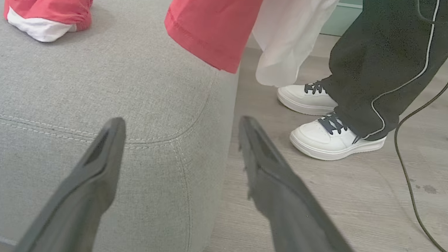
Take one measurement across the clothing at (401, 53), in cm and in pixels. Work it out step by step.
Physical size ≈ 22.7 cm
Edges: (347, 30), (438, 69)
Size in the image = √((438 − 347)² + (69 − 30)²) = 99 px
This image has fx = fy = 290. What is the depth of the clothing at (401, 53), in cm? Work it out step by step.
Depth = focal length × physical size ÷ size in the image = 290 × 22.7 ÷ 99 = 66.5 cm
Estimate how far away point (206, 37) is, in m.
0.257
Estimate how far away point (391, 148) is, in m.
0.820
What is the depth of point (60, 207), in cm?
7.4
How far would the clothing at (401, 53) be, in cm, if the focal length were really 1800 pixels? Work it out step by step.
Depth = focal length × physical size ÷ size in the image = 1800 × 22.7 ÷ 99 = 412.7 cm
